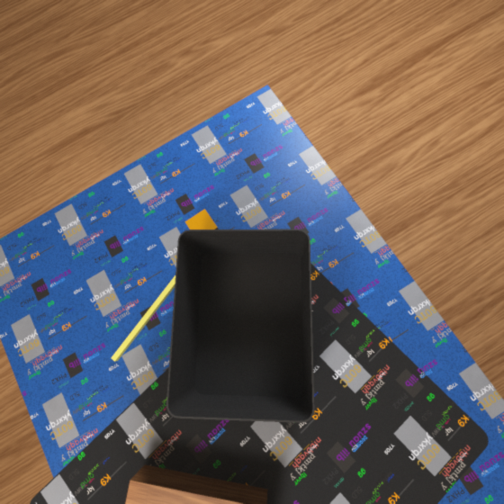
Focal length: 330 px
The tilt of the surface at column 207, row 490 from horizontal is 89 degrees.
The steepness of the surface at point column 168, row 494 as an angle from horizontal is 0 degrees.
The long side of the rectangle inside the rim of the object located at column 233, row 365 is 25cm.
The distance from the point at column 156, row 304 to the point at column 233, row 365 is 18cm.
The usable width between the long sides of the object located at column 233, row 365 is 19cm.
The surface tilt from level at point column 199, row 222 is 0 degrees.
